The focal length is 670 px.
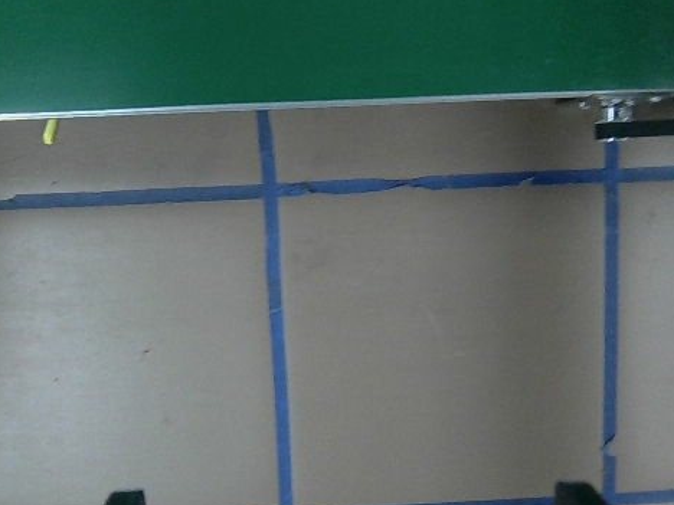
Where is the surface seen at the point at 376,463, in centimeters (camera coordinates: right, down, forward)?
(2.9, 15.6, 49.2)

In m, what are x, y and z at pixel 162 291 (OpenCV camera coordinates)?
(-0.124, 0.027, 0.464)

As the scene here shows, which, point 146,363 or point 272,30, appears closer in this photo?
point 272,30

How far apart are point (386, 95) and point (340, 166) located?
8.6 cm

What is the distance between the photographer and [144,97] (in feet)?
1.242

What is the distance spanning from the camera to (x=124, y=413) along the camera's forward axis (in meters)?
0.472

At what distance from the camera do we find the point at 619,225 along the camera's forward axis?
1.594 ft

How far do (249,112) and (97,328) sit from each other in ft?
0.612

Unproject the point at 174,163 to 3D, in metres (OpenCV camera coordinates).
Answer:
(-0.112, -0.062, 0.455)

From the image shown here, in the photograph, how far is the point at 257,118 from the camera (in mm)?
456

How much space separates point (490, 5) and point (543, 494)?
349 mm

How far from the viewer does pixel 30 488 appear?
1.554ft

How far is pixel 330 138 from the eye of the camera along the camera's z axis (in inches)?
18.18

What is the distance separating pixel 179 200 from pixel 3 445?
0.220 meters

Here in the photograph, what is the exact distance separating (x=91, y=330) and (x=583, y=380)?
1.175 ft

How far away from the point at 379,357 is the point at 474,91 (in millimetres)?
198

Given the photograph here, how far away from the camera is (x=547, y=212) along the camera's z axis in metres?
0.480

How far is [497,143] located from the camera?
47.2cm

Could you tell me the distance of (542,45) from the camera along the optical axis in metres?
0.397

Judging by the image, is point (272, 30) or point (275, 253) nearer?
point (272, 30)

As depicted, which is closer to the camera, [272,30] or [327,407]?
[272,30]
